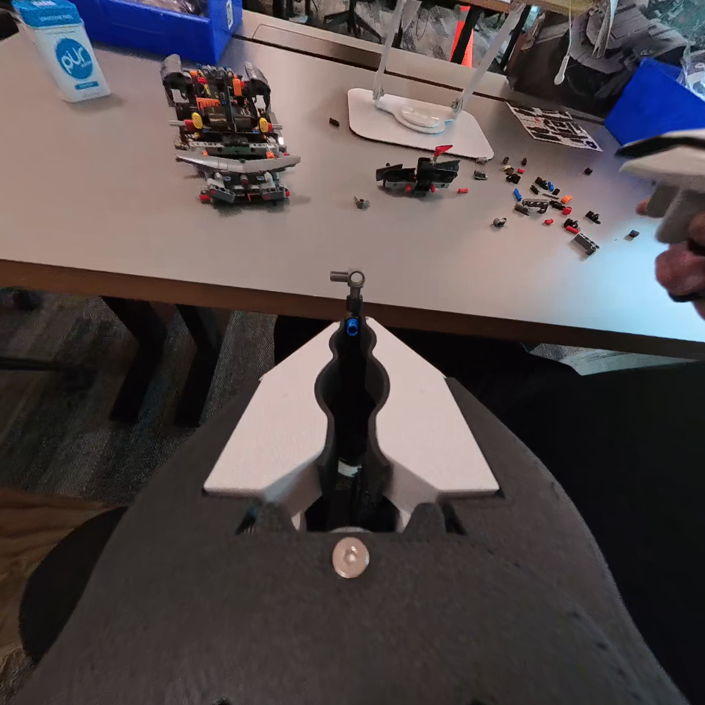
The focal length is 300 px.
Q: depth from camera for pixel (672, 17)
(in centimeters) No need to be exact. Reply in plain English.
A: Along the camera's viewing axis, pixel (672, 17) is 53 cm out.
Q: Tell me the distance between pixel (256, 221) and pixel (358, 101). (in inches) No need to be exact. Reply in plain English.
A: Straight-line distance, pixel (256, 221) to pixel (358, 101): 13 in.
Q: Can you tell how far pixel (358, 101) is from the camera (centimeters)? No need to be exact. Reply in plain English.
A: Pixel (358, 101) lies at roughly 47 cm from the camera.
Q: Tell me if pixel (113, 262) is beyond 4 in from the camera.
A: Yes.
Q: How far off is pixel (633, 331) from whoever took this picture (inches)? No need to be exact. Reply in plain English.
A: Pixel (633, 331) lies at roughly 12 in from the camera.
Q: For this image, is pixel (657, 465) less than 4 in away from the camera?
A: No.
